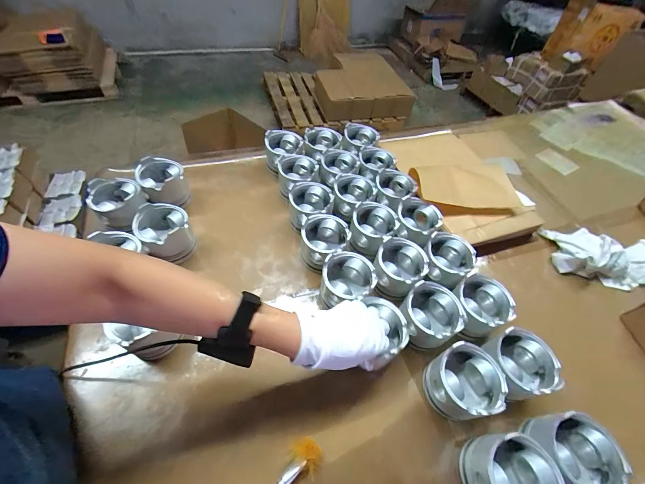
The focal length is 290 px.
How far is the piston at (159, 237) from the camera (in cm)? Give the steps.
Edge pixels: (133, 233), (194, 233)
Physical span ≈ 11.8 cm
Span in the image = 194 - 133 = 61 px
Depth = focal length * physical span / span in the image = 290 * 11.8 / 61 = 56.1 cm
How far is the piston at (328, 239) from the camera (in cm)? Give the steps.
Edge pixels: (321, 213), (321, 271)
Physical span ≈ 11.5 cm
Span in the image = 271 - 213 = 58 px
Depth = focal length * physical span / span in the image = 290 * 11.5 / 58 = 57.5 cm
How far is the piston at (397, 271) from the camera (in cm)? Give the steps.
Edge pixels: (396, 236), (396, 299)
Physical span ≈ 11.8 cm
Span in the image = 299 - 236 = 63 px
Depth = focal length * physical span / span in the image = 290 * 11.8 / 63 = 54.3 cm
